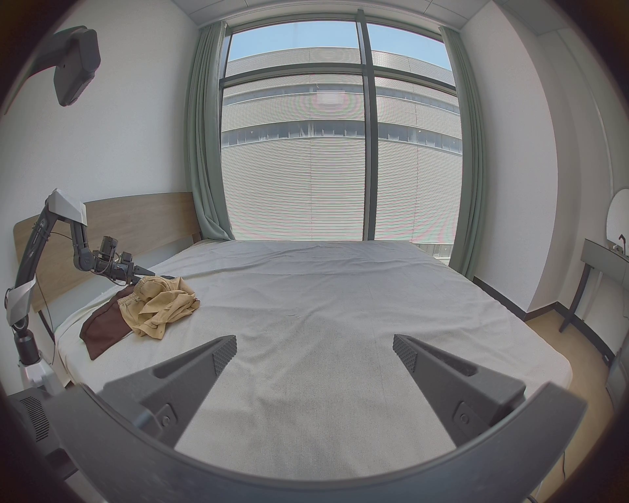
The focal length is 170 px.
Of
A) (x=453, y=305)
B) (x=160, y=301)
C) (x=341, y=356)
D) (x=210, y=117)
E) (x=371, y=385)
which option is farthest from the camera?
(x=210, y=117)

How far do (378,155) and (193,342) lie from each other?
1650 millimetres

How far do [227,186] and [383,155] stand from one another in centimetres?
142.1

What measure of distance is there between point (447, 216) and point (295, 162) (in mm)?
1517

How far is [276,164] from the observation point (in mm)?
1379

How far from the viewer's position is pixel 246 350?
0.388m

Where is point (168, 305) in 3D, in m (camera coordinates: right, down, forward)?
(-0.497, 0.183, 0.452)

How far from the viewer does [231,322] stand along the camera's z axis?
0.487 meters

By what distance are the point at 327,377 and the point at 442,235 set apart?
1709 mm

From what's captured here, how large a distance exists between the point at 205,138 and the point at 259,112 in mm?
540

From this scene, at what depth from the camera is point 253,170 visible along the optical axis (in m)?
1.387

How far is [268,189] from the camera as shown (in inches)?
56.64

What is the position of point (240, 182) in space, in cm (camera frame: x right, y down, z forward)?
(-66.7, -63.1, 140.8)

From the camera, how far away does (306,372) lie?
329 mm

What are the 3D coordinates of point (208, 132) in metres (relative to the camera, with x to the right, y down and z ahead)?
(-0.923, -1.038, 1.135)

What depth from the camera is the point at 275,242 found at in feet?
4.655

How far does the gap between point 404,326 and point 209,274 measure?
897 mm

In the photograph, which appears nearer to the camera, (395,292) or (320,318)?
(320,318)

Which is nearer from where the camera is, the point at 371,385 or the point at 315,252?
the point at 371,385

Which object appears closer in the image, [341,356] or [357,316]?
[341,356]

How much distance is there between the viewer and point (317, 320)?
49.8cm

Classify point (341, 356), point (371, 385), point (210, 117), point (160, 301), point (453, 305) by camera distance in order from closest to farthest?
point (371, 385) < point (341, 356) < point (160, 301) < point (453, 305) < point (210, 117)

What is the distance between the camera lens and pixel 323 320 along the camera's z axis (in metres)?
0.500
